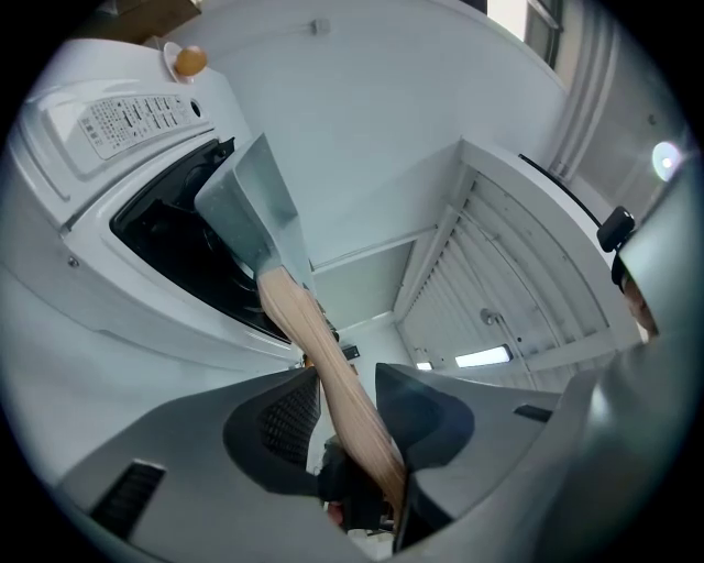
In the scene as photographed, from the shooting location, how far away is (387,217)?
1593 millimetres

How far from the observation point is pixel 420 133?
0.95 meters

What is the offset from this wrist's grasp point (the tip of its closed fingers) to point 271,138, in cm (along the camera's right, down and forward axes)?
(-47.7, -88.7, 62.0)

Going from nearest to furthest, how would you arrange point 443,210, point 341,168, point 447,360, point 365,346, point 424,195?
point 341,168 → point 424,195 → point 443,210 → point 447,360 → point 365,346

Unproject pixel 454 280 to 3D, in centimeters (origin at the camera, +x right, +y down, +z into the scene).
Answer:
(157.0, -0.1, 229.9)

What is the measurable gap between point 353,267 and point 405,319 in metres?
3.50

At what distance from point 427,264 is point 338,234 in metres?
1.71

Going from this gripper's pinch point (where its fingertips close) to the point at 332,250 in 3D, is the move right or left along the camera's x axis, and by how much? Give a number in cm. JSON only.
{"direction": "left", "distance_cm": 21.0}

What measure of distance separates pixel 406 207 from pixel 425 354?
408.9 centimetres

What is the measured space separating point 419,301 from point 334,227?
3.03m

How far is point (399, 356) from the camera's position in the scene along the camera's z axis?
494.6cm

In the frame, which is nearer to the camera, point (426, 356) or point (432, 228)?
point (432, 228)

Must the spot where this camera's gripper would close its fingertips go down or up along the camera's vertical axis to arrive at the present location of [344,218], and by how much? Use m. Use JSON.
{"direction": "up", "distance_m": 0.618}

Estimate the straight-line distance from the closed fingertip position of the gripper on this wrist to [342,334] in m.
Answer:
5.29

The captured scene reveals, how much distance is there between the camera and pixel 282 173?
0.93 metres

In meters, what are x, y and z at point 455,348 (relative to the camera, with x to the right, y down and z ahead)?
(1.972, 1.275, 2.727)

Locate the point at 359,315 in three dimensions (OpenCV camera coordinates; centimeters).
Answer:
(19.3, 91.5, 438.7)

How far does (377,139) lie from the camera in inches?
36.59

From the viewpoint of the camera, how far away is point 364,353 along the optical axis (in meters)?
5.03

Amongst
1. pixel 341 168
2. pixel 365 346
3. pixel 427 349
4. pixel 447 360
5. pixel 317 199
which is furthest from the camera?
pixel 365 346

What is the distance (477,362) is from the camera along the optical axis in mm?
1700

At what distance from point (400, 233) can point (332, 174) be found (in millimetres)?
1102

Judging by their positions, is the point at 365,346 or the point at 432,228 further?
the point at 365,346

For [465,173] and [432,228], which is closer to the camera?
[465,173]

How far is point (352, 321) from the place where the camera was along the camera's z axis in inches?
181.91

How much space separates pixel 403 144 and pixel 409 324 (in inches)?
189.83

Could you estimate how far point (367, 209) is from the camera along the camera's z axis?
1436 mm
